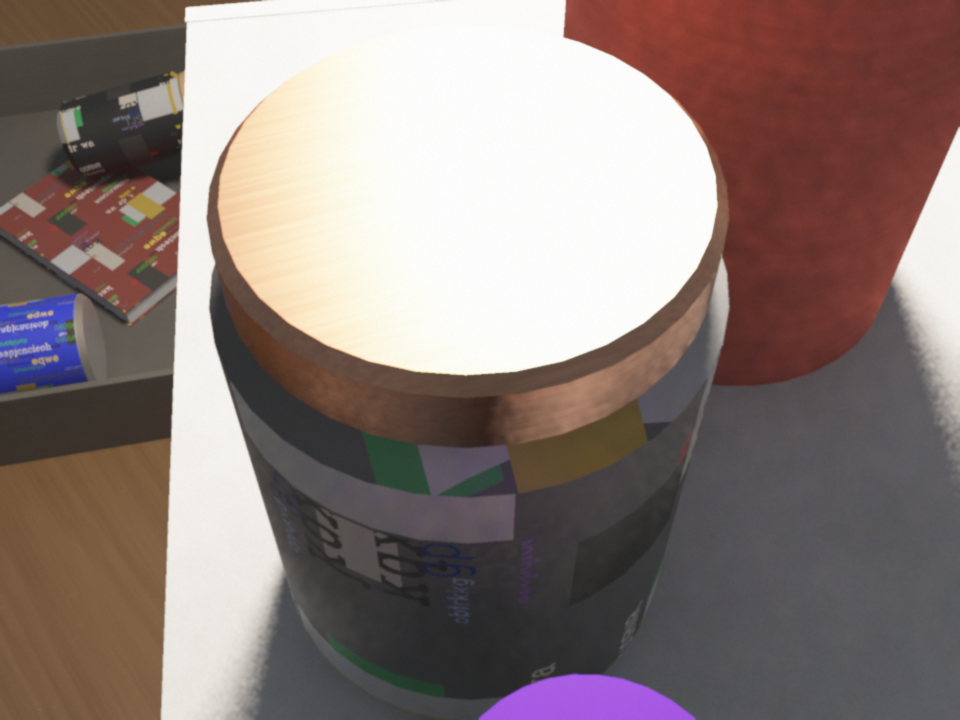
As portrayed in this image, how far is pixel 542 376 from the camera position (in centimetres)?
13.3

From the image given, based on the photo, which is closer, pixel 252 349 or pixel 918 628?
pixel 252 349

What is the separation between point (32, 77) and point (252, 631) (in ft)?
3.031

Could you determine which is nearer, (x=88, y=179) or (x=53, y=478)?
(x=53, y=478)

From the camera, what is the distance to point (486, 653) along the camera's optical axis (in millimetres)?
186

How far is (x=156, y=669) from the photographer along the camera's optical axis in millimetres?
720

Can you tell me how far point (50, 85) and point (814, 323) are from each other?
37.09 inches

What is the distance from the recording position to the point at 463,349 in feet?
0.441

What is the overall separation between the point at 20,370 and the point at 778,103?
0.708 meters

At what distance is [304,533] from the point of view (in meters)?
0.172

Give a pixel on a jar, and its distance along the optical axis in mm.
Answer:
(124, 126), 916 mm

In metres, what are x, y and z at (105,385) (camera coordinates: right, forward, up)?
(-0.258, 0.767, -0.018)

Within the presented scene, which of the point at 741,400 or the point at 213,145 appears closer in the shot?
the point at 741,400

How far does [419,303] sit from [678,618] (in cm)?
12.0

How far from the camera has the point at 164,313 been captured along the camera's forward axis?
89.9 centimetres

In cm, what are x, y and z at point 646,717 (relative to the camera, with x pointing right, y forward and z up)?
(1.7, 11.2, -3.6)

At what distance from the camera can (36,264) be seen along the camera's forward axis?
931mm

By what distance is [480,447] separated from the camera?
14.4cm
